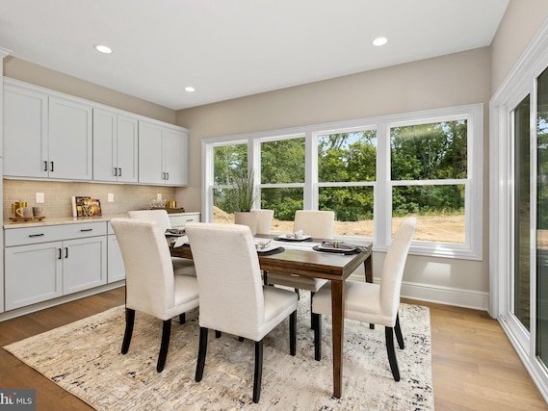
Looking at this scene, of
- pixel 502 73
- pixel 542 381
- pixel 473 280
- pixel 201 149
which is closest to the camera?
pixel 542 381

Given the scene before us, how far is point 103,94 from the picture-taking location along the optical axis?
4084mm

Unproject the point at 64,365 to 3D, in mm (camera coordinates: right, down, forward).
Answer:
(-1458, 1112, 2031)

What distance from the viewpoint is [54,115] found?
329 cm

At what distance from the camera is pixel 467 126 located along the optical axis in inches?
123

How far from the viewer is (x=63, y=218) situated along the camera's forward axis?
3.51 m

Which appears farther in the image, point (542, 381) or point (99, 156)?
point (99, 156)

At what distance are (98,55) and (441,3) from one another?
336cm

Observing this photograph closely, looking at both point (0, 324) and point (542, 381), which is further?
point (0, 324)

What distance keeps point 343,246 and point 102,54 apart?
10.6ft

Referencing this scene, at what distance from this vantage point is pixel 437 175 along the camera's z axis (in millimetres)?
3281

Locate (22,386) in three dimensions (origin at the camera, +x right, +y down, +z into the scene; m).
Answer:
(-1.57, 1.13, 1.83)

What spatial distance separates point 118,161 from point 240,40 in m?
2.35

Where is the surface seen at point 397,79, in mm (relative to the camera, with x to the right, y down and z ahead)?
(1450, -1481, 3388)

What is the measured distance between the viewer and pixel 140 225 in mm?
1844

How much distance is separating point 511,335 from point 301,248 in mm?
1863

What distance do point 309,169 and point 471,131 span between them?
1.89m

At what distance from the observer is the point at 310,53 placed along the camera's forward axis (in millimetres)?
3123

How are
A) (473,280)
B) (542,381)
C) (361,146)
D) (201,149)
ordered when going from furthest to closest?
(201,149) → (361,146) → (473,280) → (542,381)

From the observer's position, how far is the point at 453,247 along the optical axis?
3205 mm

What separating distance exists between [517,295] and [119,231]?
10.5 ft

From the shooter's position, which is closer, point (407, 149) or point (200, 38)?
point (200, 38)

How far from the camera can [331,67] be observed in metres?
3.46
